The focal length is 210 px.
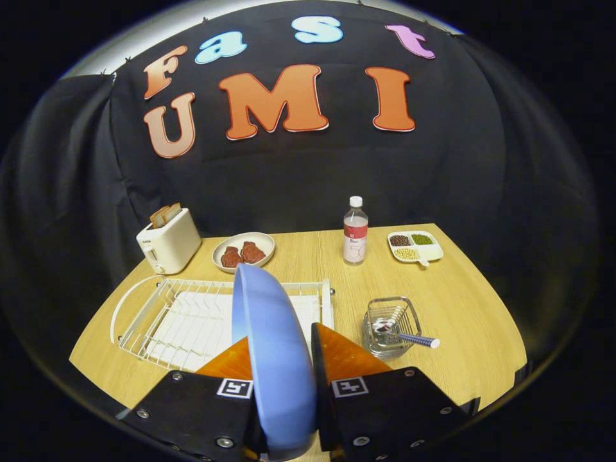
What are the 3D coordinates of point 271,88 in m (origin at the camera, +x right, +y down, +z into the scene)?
(-0.105, -0.541, 0.527)

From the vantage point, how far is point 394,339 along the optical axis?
28.1 cm

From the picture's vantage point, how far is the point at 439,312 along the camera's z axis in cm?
34.1

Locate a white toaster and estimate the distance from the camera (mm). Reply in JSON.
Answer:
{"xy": [169, 241], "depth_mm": 487}

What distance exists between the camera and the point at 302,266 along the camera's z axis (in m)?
0.544

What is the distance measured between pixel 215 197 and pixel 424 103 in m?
0.890

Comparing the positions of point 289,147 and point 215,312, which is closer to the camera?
point 215,312

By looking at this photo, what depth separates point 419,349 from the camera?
0.274m

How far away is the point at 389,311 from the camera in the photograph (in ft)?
1.024

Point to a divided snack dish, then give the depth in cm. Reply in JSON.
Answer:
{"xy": [415, 247], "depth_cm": 53.7}

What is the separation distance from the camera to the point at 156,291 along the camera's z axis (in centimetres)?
35.5

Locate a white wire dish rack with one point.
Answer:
(182, 321)

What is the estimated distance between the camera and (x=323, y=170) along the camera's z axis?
2.249ft

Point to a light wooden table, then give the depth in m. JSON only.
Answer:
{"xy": [324, 269], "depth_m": 0.523}

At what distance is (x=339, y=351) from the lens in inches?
3.80

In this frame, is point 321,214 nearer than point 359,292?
No

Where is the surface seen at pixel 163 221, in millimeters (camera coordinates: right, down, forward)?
(-418, -38, 507)

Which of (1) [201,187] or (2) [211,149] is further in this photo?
(1) [201,187]

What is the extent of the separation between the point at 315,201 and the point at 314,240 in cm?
18.3

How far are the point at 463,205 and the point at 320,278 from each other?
0.712m

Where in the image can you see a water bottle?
(354, 231)

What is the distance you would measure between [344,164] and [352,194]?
4.89 inches
